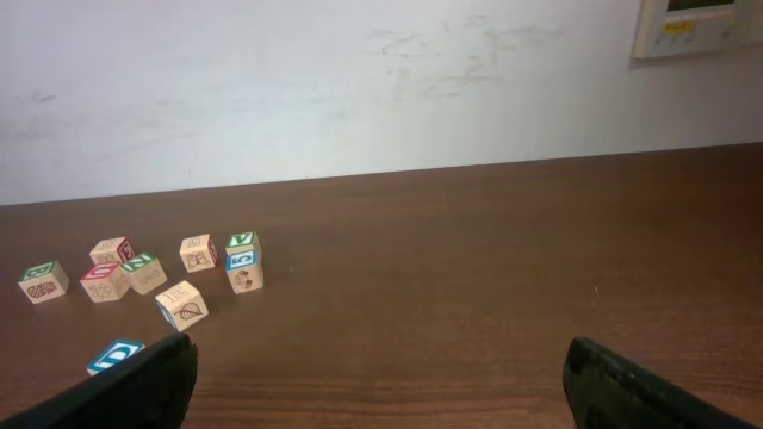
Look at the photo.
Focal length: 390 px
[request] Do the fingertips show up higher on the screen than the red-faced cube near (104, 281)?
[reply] No.
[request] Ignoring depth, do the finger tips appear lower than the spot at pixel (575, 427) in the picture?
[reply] No.
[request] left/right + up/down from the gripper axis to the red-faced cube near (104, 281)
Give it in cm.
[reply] Left by 28.4 cm and down by 15.7 cm.
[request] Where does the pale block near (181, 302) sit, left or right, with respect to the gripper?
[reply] Left.
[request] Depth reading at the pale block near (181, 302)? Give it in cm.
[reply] About 34.9 cm.
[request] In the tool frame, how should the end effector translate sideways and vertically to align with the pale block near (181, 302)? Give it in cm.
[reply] Left by 18.0 cm and down by 14.7 cm.
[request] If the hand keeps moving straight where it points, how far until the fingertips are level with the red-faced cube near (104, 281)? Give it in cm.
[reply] About 25.6 cm.
